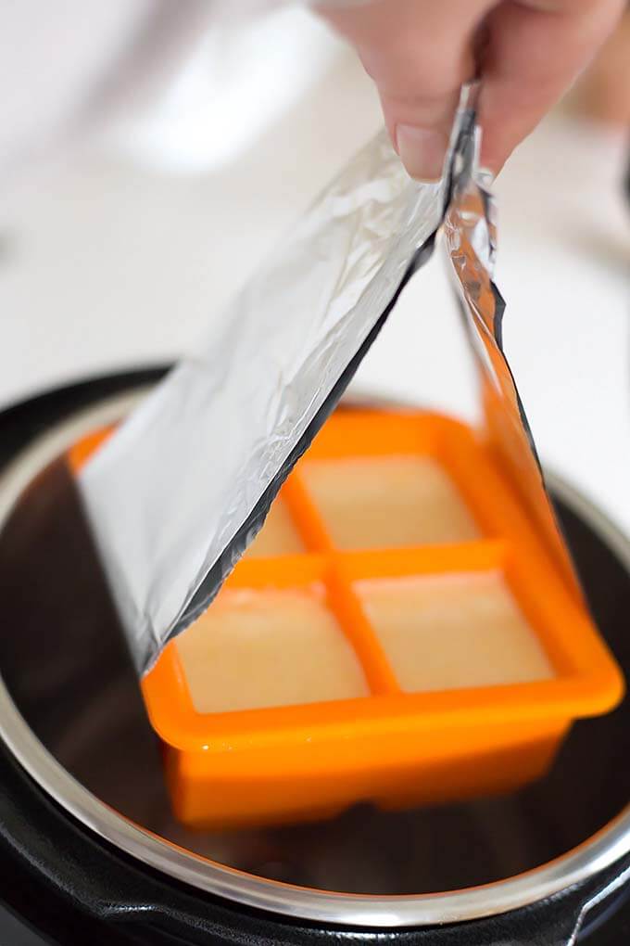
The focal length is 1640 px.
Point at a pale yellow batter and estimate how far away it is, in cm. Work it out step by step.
Position in the image: (453, 632)
Edges: (362, 604), (548, 660)
Apparent size = √((548 − 362)² + (660 − 604)²) = 194 px
True size ≈ 5.6 cm
Depth = focal length × true size / apparent size = 1640 × 5.6 / 194 = 47.3 cm
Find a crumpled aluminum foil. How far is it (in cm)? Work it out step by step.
Position in the image: (269, 383)
Edges: (112, 592), (472, 113)
Apparent size = √((472 − 112)² + (592 − 113)²) = 599 px
True size ≈ 16.8 cm
Depth = focal length × true size / apparent size = 1640 × 16.8 / 599 = 46.0 cm
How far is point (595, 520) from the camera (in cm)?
51.6
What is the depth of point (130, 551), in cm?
47.5
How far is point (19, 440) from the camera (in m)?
0.512
